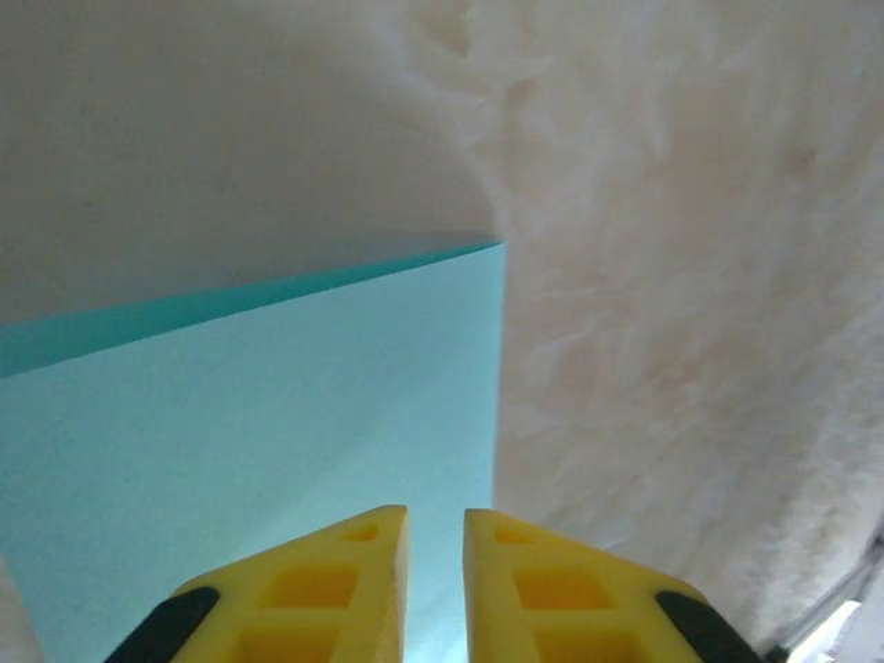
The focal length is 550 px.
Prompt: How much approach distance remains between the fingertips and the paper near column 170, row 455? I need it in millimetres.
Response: 6 mm

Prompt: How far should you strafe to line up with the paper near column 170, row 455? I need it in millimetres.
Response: Left 47 mm

